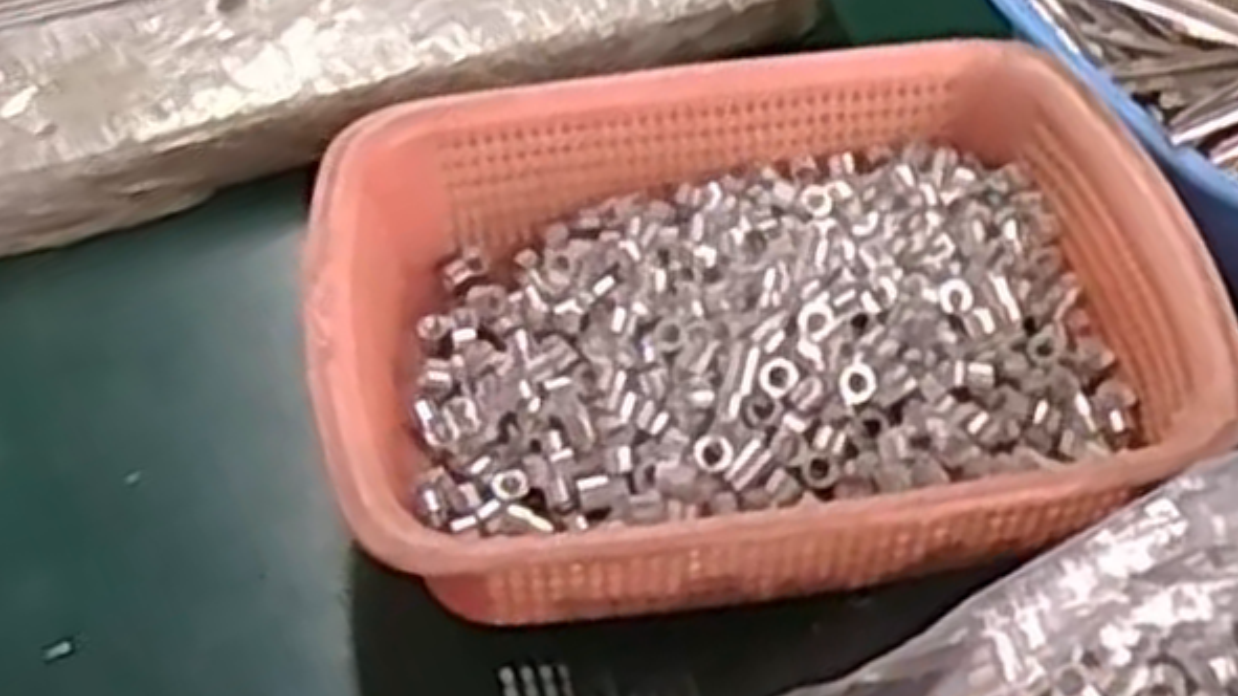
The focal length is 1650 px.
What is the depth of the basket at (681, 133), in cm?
58.4
